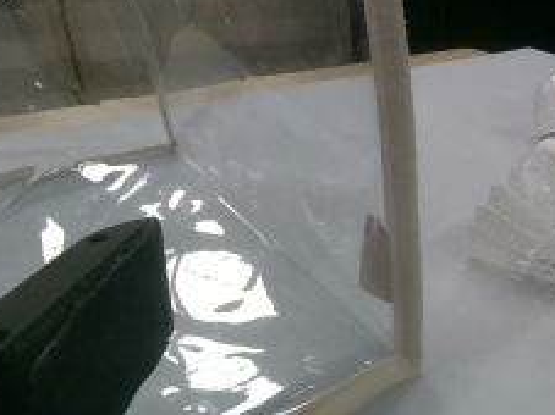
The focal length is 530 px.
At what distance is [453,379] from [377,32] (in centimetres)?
12.9

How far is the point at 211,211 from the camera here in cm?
30.4

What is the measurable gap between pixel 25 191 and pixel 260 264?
0.155 m

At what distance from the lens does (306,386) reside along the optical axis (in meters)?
0.193

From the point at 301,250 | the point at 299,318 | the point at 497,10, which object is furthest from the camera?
the point at 497,10

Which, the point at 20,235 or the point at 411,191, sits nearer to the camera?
the point at 411,191

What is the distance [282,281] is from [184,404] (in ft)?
0.242

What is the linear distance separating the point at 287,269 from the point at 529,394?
119 millimetres

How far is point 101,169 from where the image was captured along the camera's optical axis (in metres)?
0.350

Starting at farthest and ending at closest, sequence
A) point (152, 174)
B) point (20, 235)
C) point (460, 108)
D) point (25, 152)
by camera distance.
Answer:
point (460, 108)
point (25, 152)
point (152, 174)
point (20, 235)

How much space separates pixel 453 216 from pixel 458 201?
2.0 centimetres

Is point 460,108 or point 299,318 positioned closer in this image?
point 299,318

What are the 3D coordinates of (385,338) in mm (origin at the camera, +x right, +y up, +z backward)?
(44, -53, -211)

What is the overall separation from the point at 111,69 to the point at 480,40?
95.1cm

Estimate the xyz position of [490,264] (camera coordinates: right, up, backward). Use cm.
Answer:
(10.4, -2.8, -24.7)

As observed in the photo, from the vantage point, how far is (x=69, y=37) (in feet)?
4.534

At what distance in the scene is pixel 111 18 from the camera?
1.419 meters

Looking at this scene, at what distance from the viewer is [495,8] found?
1.151m

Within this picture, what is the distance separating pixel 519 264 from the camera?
0.229 metres

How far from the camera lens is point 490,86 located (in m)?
0.514

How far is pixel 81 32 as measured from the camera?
4.569ft

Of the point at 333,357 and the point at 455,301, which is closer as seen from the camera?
the point at 333,357

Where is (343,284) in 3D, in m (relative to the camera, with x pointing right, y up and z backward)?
(0.031, -0.035, -0.243)
